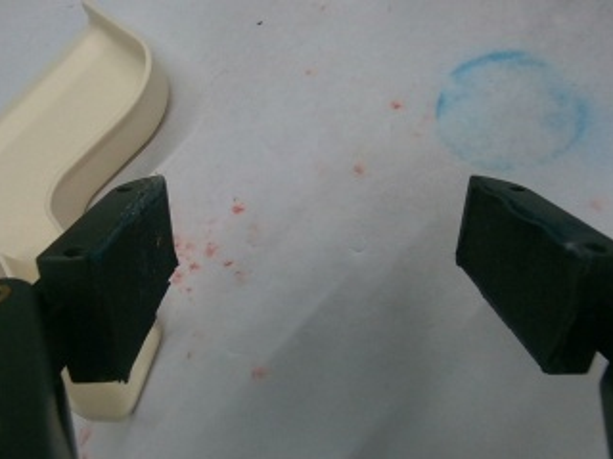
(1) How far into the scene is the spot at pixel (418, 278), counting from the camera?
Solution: 4.9 inches
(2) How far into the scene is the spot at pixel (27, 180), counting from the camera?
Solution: 7.5 inches
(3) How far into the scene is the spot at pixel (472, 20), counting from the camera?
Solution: 6.3 inches
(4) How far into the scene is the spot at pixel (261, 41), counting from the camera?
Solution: 7.4 inches
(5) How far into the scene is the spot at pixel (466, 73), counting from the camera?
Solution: 5.9 inches
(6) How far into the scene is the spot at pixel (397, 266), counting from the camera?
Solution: 5.1 inches
